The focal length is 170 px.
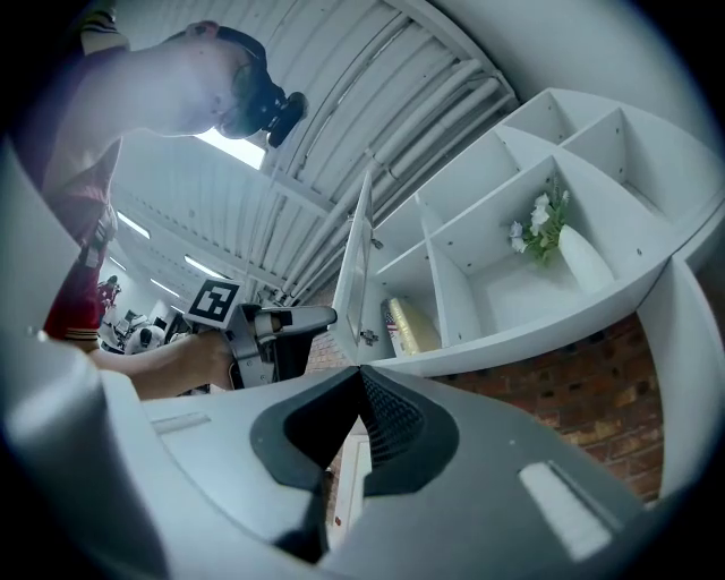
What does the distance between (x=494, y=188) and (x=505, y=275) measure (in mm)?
388

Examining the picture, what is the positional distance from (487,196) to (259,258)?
10.225ft

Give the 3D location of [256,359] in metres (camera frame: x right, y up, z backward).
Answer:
(-0.120, -0.084, -0.165)

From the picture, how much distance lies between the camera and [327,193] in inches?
66.41

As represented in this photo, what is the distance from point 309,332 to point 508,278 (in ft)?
1.911

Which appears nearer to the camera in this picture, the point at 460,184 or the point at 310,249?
the point at 460,184

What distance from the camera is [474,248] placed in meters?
0.471

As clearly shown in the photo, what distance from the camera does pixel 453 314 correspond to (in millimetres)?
352

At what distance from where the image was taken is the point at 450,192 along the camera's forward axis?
0.618 meters

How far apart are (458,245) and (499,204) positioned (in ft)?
0.535

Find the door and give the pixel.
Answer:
[359,265]

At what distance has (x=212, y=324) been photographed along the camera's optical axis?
148 mm

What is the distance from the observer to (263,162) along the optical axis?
1105 millimetres

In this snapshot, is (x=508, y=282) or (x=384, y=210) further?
(x=384, y=210)

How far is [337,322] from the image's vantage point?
0.802ft

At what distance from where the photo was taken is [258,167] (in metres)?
1.127

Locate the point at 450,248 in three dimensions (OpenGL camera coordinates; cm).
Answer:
(26.4, 11.0, -48.5)

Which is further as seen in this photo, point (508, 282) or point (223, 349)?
point (508, 282)
